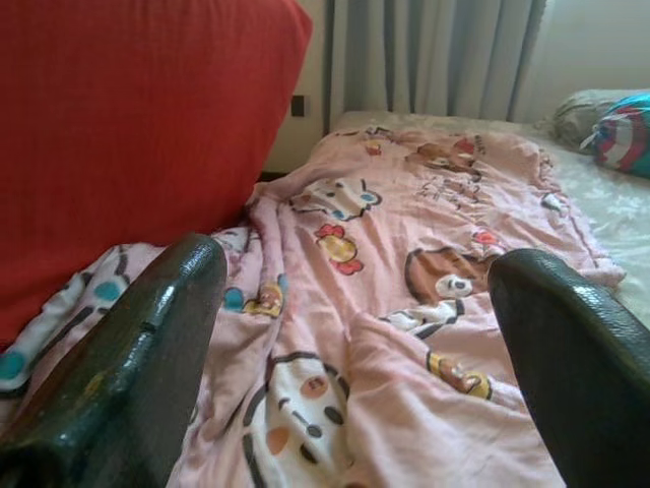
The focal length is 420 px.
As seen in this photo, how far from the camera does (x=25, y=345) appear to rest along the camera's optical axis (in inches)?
15.00

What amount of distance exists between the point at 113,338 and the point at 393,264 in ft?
2.046

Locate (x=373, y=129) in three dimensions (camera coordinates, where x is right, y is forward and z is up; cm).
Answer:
(14.7, 118.2, 33.2)

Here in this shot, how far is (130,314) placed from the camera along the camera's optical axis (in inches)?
2.59

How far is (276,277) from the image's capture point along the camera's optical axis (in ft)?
1.823

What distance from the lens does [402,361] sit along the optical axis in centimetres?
42.5

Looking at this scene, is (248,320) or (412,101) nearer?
(248,320)

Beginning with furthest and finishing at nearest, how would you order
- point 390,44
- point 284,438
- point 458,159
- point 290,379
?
1. point 390,44
2. point 458,159
3. point 290,379
4. point 284,438

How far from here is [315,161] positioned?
1032 mm

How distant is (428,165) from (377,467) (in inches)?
32.11

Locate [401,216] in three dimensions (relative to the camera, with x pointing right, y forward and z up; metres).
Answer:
(0.155, 0.802, 0.054)

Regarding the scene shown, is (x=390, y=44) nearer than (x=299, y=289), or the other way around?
(x=299, y=289)

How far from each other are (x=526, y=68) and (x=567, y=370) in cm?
154.4

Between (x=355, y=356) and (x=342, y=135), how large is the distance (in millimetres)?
856

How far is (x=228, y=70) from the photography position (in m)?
0.506

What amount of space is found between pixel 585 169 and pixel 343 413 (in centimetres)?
101.5

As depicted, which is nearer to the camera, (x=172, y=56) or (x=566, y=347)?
(x=566, y=347)

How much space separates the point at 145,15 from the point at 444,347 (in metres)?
0.454

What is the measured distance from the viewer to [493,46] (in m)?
1.325

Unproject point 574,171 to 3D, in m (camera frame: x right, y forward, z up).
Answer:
(0.668, 1.062, 0.192)

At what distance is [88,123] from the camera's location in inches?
13.90

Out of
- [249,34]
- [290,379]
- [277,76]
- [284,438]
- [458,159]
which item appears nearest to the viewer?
[284,438]

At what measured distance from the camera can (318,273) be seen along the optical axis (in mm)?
628
